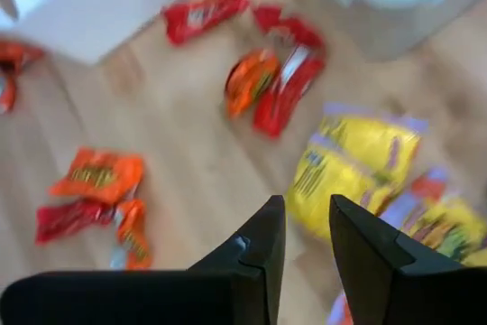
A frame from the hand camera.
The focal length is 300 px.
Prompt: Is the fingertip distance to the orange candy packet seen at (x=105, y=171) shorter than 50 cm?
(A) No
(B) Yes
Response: B

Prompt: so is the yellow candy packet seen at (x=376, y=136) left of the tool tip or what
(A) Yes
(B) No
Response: B

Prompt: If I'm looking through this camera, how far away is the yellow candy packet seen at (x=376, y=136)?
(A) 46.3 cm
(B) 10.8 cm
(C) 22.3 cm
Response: C

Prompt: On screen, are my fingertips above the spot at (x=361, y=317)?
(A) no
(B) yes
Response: B

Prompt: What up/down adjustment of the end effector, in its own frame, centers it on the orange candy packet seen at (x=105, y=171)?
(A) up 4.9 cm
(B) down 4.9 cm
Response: B

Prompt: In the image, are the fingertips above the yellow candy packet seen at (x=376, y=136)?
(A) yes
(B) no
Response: B

